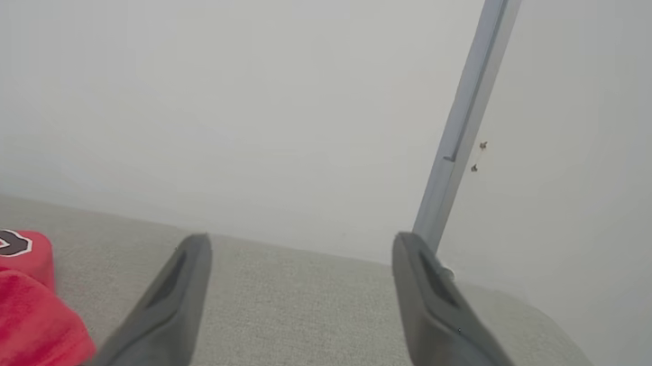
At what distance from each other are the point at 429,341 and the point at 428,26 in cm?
57.1

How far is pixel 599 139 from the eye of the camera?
0.735m

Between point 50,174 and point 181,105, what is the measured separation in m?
0.230

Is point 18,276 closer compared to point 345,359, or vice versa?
point 18,276

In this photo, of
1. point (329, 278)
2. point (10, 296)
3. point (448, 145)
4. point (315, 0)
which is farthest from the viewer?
point (448, 145)

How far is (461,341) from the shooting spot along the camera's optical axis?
0.077 m

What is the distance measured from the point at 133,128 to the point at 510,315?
0.536 meters

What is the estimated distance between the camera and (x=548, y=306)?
2.823ft

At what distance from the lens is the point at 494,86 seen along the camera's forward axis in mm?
690

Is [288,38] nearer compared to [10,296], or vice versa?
[10,296]

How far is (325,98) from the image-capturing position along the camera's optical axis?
620mm

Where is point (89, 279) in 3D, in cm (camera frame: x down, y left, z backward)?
(8.3, 20.0, -36.7)

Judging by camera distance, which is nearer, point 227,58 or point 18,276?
point 18,276

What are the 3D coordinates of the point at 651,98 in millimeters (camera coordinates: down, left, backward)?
(-129, -497, -711)

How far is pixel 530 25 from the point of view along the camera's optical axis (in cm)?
65.9

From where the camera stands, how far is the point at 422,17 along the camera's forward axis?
586mm

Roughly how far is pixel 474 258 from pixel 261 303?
53.1 cm

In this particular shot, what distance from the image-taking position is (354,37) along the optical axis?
0.592 meters

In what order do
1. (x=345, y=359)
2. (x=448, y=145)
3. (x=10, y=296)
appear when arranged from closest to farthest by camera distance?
(x=10, y=296)
(x=345, y=359)
(x=448, y=145)

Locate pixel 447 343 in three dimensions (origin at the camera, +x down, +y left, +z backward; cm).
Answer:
(2.7, -2.0, -7.8)

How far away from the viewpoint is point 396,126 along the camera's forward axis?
0.641 m

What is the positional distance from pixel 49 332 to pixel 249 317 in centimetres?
15.5

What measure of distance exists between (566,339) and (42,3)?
2.420 ft
